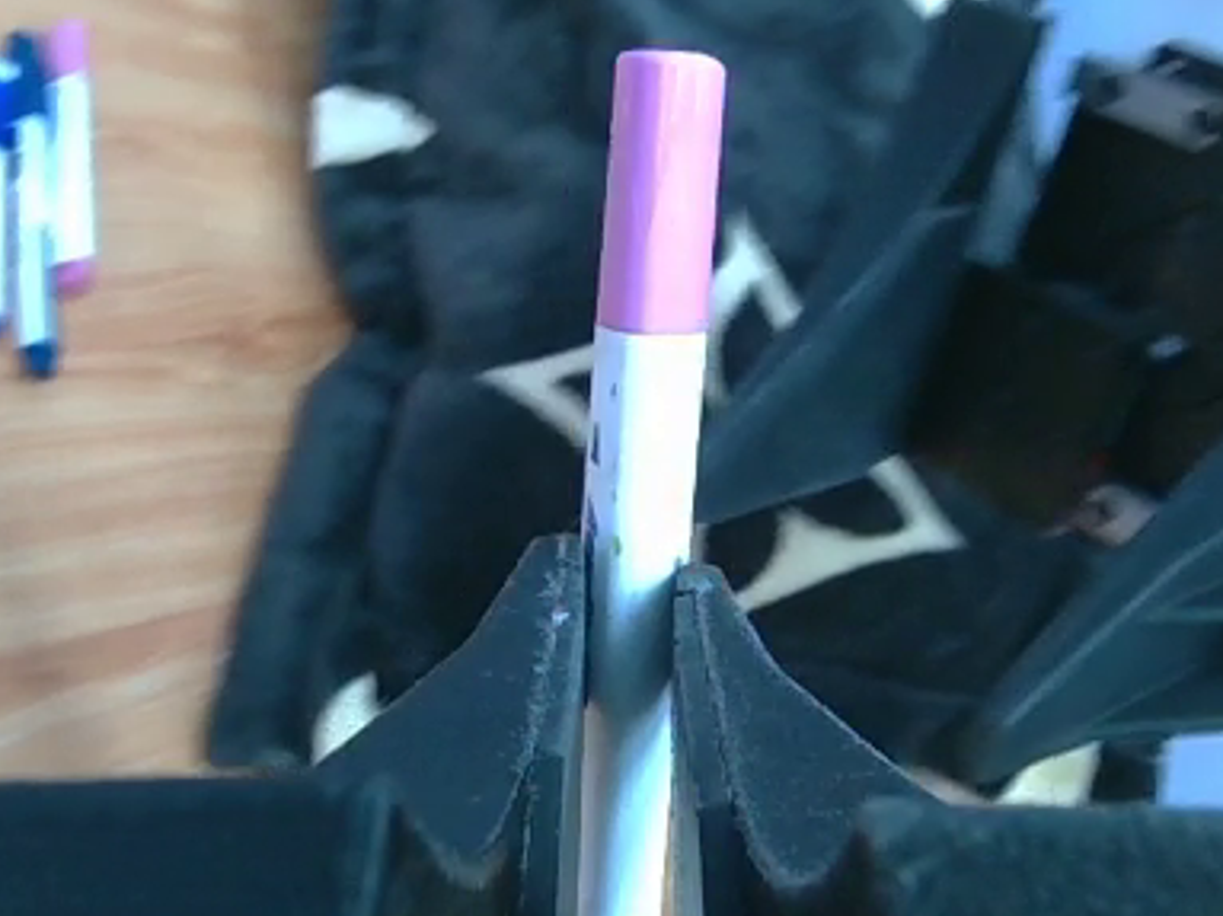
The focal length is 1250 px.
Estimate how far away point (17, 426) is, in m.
0.35
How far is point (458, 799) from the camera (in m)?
0.08
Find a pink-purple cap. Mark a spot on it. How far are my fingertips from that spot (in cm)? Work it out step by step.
Where the fingertips would meet: at (633, 588), depth ≈ 14.9 cm
Pink-purple cap: at (659, 173), depth ≈ 13.2 cm
Ahead = object depth - fingertip depth = 13.2 - 14.9 = -1.7 cm
Right of the fingertips ≈ 0.3 cm
Down from the fingertips ≈ -4.6 cm
Straight-line distance = sqrt(ahead^2 + right^2 + down^2) = sqrt((-1.7)^2 + 0.3^2 + (-4.6)^2) = 4.9 cm
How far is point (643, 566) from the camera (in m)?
0.14
